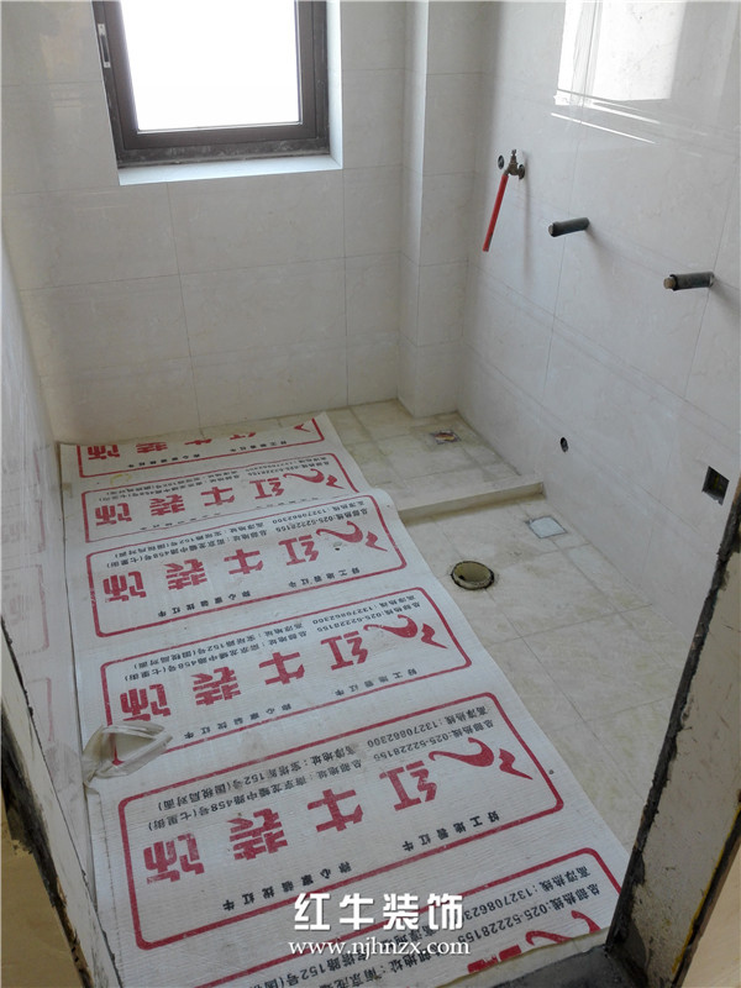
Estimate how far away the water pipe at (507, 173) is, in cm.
243.5
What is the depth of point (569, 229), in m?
2.133
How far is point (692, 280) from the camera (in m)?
1.735
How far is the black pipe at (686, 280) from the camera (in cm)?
175.1
